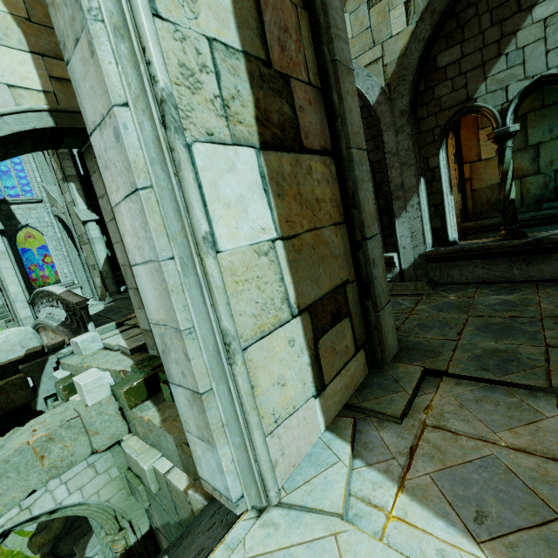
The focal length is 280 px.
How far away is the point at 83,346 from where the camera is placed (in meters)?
7.57

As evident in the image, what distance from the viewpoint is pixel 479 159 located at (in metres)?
7.75

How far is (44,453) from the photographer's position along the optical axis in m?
4.24

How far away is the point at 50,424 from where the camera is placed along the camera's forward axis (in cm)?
446

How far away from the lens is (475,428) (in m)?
2.28

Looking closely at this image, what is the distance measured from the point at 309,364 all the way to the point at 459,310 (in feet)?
10.7

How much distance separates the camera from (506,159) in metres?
4.67

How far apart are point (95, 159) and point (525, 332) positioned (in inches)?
282

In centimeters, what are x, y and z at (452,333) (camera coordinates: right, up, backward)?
(232, -73, -375)

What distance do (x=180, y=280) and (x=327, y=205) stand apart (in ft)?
5.61

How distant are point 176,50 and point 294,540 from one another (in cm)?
304

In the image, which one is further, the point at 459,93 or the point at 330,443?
the point at 459,93

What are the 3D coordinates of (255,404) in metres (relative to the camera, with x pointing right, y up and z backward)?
(-0.16, -0.85, -1.87)

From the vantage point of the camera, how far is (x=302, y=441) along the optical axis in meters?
2.29

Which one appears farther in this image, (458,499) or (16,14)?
(16,14)

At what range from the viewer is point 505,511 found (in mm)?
1706

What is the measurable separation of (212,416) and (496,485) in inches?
76.5

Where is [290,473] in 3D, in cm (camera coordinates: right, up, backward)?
(9, -151, -217)

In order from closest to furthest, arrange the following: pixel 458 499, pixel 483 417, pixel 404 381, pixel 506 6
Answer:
pixel 458 499, pixel 483 417, pixel 404 381, pixel 506 6

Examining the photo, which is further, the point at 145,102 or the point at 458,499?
the point at 458,499

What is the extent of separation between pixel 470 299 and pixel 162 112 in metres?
5.14

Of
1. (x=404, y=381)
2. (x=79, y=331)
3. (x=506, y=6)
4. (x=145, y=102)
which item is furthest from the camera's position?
(x=79, y=331)

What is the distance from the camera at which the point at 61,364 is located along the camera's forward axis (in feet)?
24.6
